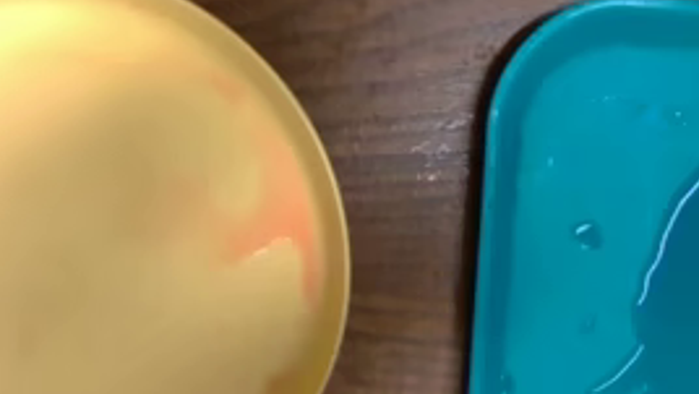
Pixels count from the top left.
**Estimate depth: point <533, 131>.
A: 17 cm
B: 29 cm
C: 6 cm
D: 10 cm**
B: 29 cm

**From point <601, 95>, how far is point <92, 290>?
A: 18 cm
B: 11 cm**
A: 18 cm

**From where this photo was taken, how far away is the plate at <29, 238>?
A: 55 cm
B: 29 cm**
B: 29 cm

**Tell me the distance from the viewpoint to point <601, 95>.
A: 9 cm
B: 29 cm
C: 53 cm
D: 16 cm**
B: 29 cm

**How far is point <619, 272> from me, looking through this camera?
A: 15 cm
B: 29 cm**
B: 29 cm

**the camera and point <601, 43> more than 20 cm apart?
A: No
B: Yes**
B: Yes

